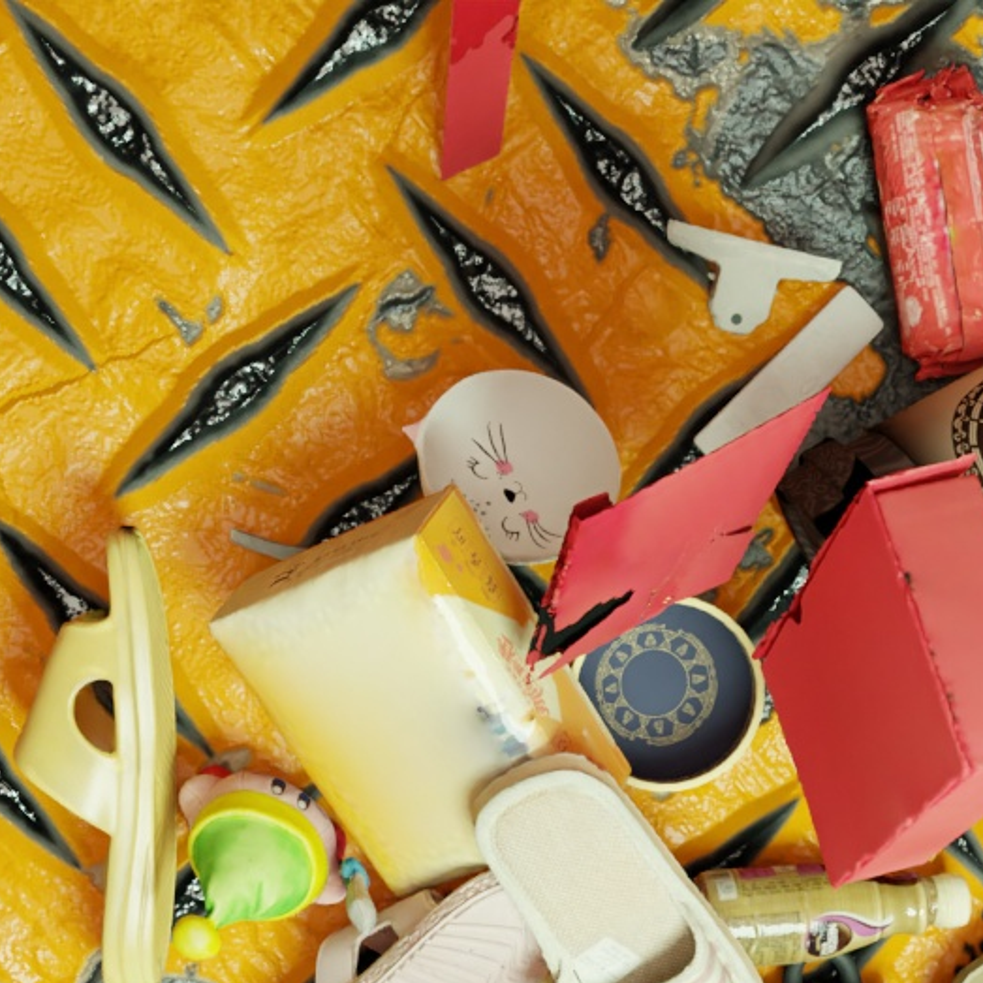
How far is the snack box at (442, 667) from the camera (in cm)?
92.9
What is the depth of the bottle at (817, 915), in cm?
103.6
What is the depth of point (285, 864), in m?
0.900
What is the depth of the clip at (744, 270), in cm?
99.6
